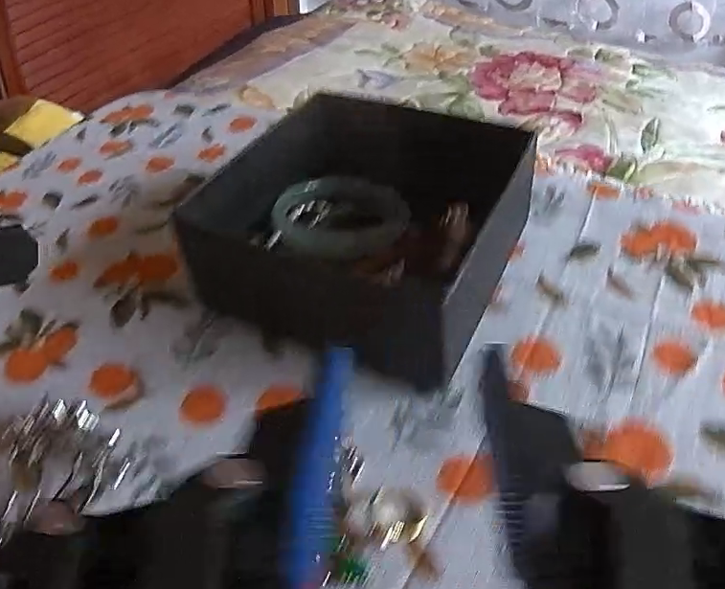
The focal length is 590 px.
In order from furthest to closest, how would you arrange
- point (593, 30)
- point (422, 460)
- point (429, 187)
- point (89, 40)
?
point (593, 30) → point (89, 40) → point (429, 187) → point (422, 460)

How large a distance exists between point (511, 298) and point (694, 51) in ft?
6.517

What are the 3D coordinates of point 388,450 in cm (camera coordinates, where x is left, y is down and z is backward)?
(-0.9, 5.9, -21.9)

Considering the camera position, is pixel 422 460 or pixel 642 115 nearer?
pixel 422 460

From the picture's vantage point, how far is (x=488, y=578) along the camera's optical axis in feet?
0.583

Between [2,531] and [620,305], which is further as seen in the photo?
[620,305]

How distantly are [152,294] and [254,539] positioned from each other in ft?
0.786

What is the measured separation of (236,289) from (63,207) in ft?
0.618

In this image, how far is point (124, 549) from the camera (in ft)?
0.231

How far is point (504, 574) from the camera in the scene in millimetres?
178

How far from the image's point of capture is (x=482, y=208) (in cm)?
29.8

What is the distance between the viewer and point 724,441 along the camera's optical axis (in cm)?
20.0

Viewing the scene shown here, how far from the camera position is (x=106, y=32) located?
96.1 centimetres

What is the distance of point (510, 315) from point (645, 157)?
0.737 metres

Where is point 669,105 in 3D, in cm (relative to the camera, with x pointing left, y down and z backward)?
(-58.8, -35.0, -97.8)

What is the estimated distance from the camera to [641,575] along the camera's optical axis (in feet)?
0.203

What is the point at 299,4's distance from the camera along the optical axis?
7.566 feet

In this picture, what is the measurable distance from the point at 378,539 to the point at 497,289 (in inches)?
5.31

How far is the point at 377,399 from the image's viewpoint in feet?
0.776

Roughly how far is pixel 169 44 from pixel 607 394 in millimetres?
1173

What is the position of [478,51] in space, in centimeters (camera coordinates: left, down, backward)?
(-25.2, -53.2, -120.2)

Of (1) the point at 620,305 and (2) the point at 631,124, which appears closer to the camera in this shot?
(1) the point at 620,305

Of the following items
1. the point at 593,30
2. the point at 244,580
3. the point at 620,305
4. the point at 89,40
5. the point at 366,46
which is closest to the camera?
the point at 244,580
